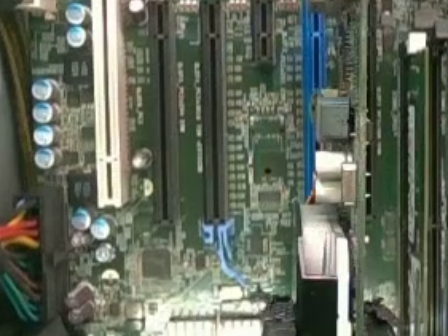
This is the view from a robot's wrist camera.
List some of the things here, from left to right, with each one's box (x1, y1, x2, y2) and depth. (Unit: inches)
black pcie slot: [148, 0, 180, 223], 9.8 in
black pcie slot: [199, 2, 228, 223], 9.7 in

